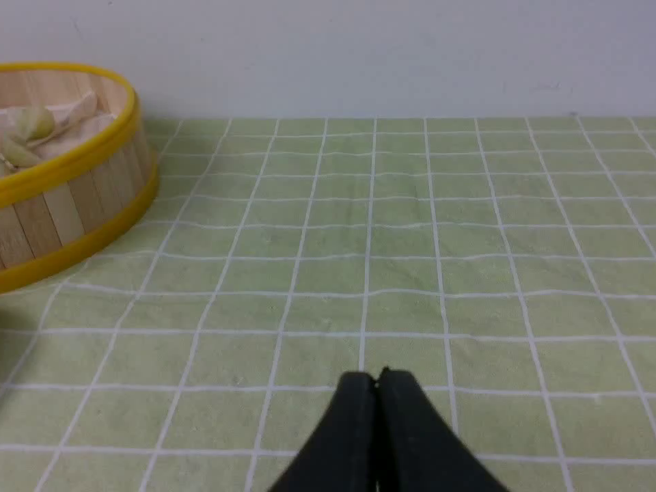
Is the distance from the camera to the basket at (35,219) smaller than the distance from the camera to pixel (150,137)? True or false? true
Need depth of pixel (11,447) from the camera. roughly 29.9 centimetres
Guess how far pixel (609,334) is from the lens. roughly 33.5 centimetres
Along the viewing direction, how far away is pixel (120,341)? roughly 35.5 centimetres
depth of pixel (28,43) roughly 60.3 centimetres
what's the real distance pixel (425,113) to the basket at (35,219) roughly 35.6 centimetres
